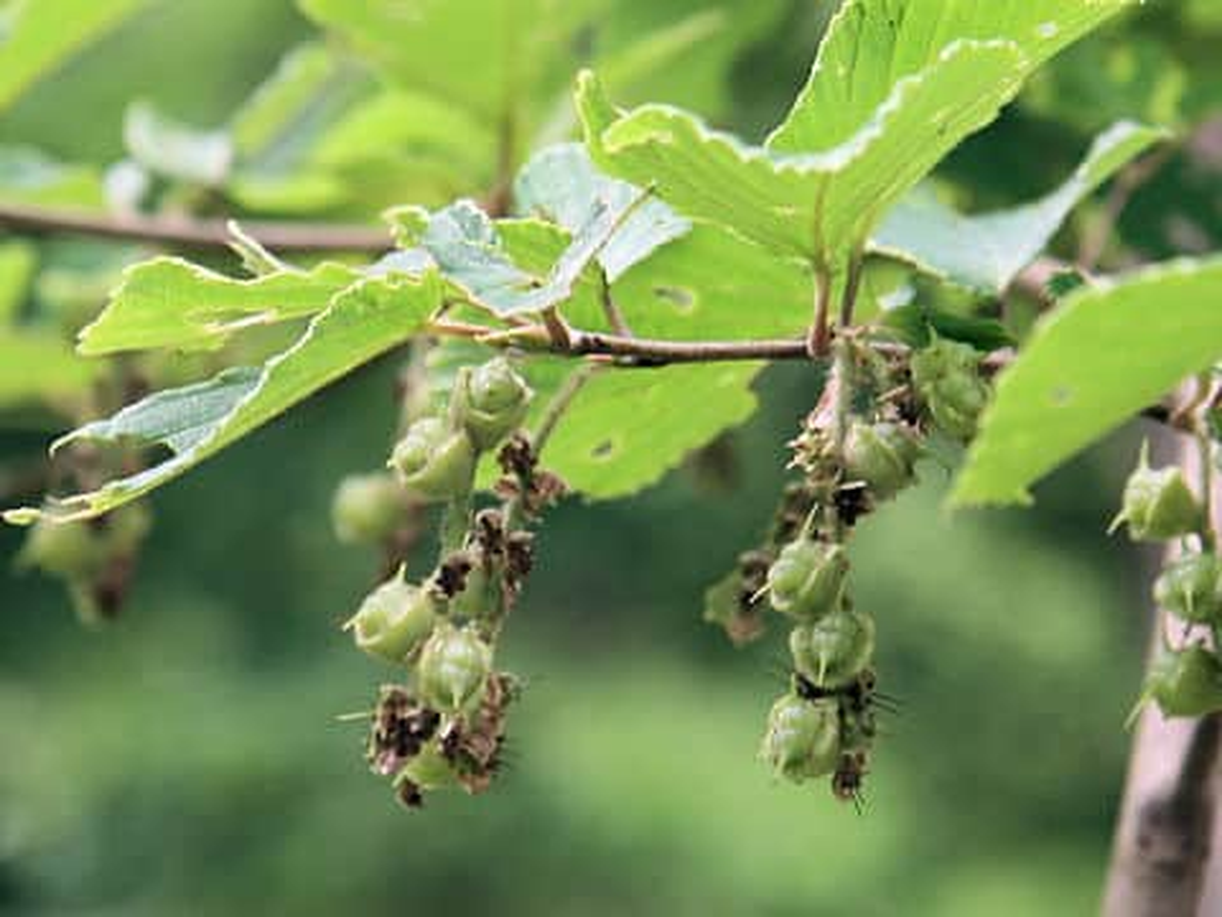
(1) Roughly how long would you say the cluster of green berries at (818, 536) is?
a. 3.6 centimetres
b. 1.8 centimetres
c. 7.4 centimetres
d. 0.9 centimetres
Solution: a.
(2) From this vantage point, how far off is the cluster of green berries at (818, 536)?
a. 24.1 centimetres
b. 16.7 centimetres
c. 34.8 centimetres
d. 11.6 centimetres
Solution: a.
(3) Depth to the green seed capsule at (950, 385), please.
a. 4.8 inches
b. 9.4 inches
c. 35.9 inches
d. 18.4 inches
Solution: b.
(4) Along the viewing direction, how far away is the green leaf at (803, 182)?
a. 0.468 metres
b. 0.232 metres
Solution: b.
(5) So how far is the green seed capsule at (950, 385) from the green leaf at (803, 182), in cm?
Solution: 2.2 centimetres
